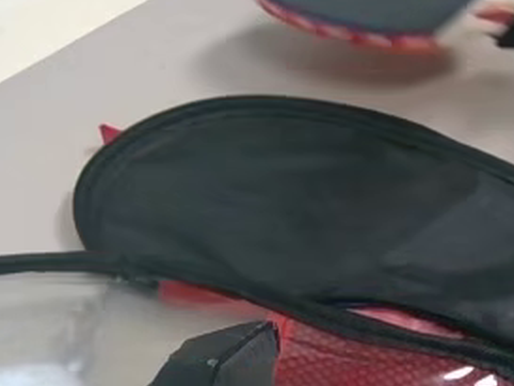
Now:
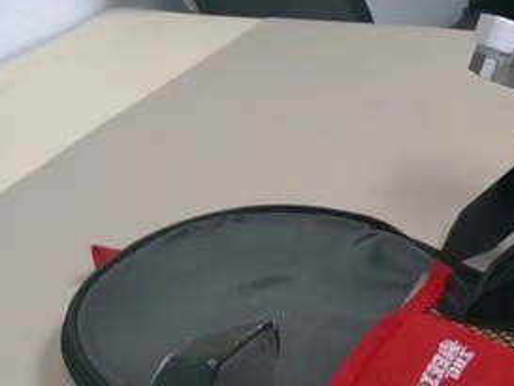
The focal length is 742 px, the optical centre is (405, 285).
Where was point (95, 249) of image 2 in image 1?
[103, 128]
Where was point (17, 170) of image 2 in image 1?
[37, 53]
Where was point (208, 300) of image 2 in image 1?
[210, 177]
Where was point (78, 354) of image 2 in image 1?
[85, 216]
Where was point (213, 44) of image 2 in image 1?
out of view
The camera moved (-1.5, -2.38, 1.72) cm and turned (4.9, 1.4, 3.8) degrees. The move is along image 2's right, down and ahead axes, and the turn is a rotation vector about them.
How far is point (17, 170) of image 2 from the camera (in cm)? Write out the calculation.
In image 1: (37, 53)
Lens distortion: too large to triangulate
Depth by eye ~ 52.1 cm
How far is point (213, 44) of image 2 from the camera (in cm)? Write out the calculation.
In image 1: out of view, so can't triangulate
Depth by eye ~ 74.0 cm
